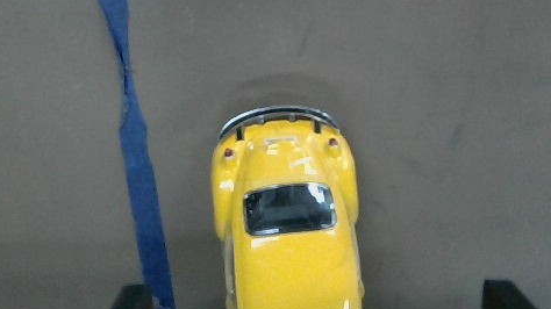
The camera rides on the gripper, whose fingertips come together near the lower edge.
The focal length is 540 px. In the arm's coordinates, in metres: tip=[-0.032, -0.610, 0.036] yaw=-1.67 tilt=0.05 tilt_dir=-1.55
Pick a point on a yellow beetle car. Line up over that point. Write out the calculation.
Yellow beetle car: pixel (284, 164)
Spot straight below the gripper: (315, 299)
Offset right in the picture: about -0.007 m
Offset up in the picture: about 0.039 m
Picture right, in the arm's axes = (cos(yaw), sin(yaw)) = (cos(-1.67), sin(-1.67)) = (-0.099, -0.995)
Picture up, in the arm's axes = (-sin(yaw), cos(yaw)) = (0.995, -0.099)
Move = offset right * picture right + offset up * picture up = -0.007 * (-0.099, -0.995) + 0.039 * (0.995, -0.099) = (0.039, 0.003) m
New position = tip + move = (-0.032, -0.610) + (0.039, 0.003) = (0.007, -0.607) m
Distance to move = sqrt(0.039^2 + 0.003^2) = 0.039 m
Lined up before the move (within 0.02 m)? 0.039 >= 0.02, so no
